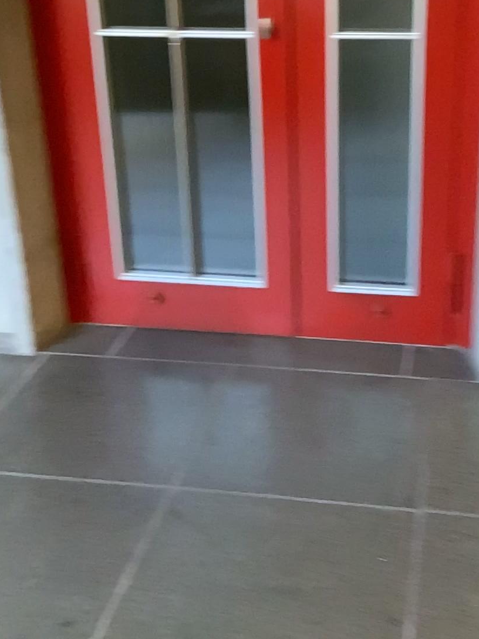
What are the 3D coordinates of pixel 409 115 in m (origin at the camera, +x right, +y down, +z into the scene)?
(0.54, -0.65, 2.93)

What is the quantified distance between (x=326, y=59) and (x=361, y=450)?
1227mm

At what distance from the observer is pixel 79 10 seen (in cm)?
304

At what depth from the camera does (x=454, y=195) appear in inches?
118

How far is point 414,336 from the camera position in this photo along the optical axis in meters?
3.23

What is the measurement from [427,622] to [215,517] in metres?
0.62

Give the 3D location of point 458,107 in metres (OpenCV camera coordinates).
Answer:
(0.68, -0.66, 2.86)

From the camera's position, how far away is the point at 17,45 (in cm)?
312

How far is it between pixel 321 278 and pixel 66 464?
1100mm

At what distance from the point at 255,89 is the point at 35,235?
94cm

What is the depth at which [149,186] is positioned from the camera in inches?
128

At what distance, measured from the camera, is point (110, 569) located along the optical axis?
7.60 ft

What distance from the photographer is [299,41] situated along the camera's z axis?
9.58 feet

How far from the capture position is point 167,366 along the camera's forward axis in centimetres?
321

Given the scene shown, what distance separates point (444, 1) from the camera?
9.06ft

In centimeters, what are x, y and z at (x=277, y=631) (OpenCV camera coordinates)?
(9, 67, 211)

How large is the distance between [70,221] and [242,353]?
78 cm
